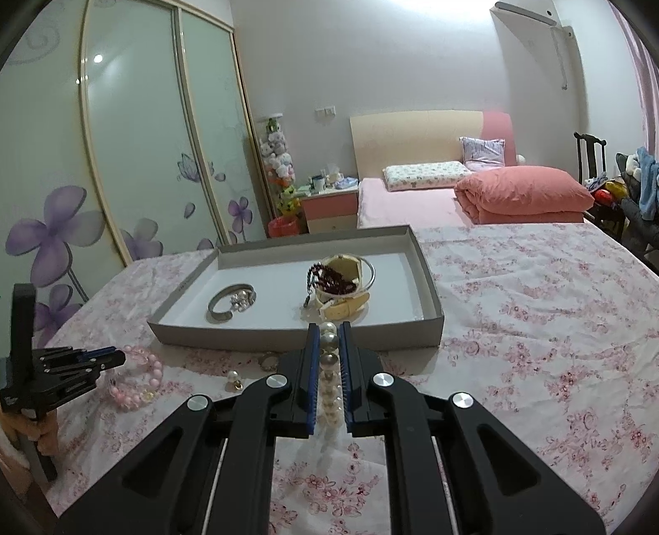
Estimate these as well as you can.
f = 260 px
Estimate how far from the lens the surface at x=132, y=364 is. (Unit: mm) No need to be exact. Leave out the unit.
236

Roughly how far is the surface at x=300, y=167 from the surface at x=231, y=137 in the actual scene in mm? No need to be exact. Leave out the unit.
685

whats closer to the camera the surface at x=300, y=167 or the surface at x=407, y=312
surface at x=407, y=312

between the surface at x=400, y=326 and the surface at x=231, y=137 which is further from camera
surface at x=231, y=137

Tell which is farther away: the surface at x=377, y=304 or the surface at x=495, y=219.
surface at x=495, y=219

